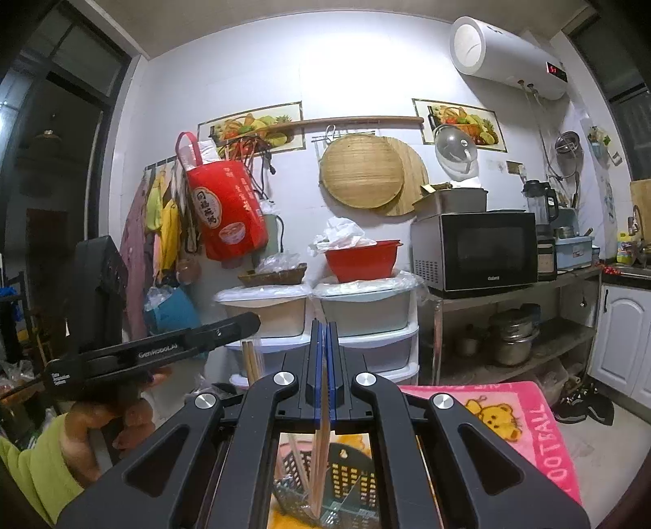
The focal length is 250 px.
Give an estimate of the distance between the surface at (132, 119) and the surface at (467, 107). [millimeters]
Somewhere around 2202 mm.
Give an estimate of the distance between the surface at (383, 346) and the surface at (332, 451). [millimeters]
Somewhere around 572 mm.
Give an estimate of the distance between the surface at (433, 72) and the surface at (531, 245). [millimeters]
Somewhere around 1172 mm.
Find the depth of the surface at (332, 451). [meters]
Its depth is about 0.276 m.
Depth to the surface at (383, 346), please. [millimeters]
I'd estimate 813 mm.
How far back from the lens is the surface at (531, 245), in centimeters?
I'd say 65.2 cm.
